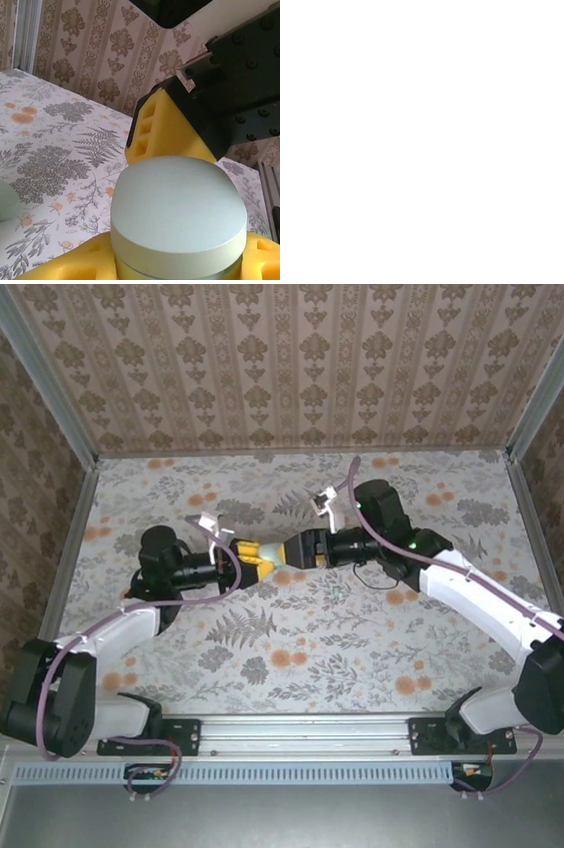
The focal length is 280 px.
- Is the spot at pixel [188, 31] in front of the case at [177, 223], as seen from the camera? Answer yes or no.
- no
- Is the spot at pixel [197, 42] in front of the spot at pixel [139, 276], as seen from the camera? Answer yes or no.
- no
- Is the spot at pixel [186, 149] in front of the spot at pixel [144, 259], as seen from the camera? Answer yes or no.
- no
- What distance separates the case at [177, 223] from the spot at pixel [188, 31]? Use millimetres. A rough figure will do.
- 695 millimeters
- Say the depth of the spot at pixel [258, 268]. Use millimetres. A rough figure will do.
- 63 millimeters
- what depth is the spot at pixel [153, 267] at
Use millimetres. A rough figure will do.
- 65 millimeters
